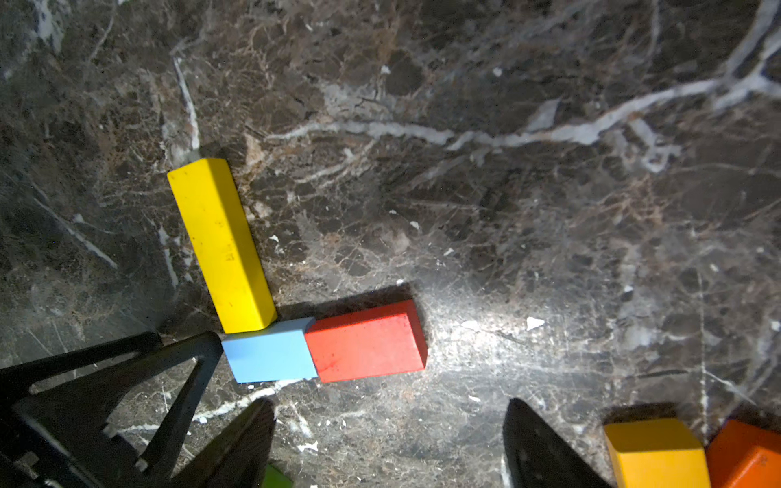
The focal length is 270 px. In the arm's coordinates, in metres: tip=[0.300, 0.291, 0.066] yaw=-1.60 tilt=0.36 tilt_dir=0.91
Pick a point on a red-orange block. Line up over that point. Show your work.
Red-orange block: pixel (366, 342)
Where the gripper would land: (411, 342)
Gap right in the picture ≈ -0.024 m
Gap up in the picture ≈ -0.004 m
Picture right, in the arm's axes = (cos(yaw), sin(yaw)) = (cos(-1.60), sin(-1.60)) = (-0.029, -1.000)
Picture up, in the arm's axes = (-sin(yaw), cos(yaw)) = (1.000, -0.029)
Move = gap right · picture right + gap up · picture up = -0.024 · (-0.029, -1.000) + (-0.004) · (1.000, -0.029) = (-0.003, 0.024) m
Target = tip + move = (0.300, 0.291) + (-0.003, 0.024) = (0.297, 0.315) m
Distance to move = √((-0.003)² + 0.024²) = 0.024 m
Lined up before the move (within 0.02 m)? 0.024 ≥ 0.02, so no
